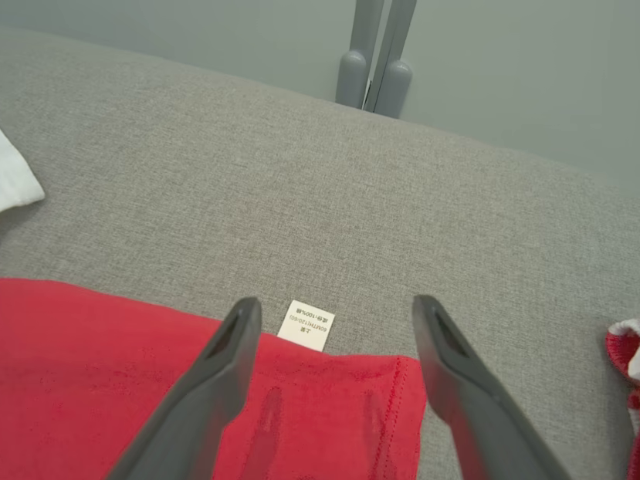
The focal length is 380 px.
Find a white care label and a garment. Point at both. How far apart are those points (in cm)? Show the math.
White care label: at (307, 325), depth ≈ 21.0 cm
Garment: at (1, 379), depth ≈ 17.1 cm
Gap across the image ≈ 14.2 cm
Depth gap = 21.0 − 17.1 = 3.9 cm
Total distance = √(gap across the image² + depth gap²) = √(14.2² + 3.9²) = 14.7 cm
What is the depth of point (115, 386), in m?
0.178
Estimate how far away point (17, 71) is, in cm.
28.9
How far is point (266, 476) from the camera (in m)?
0.174
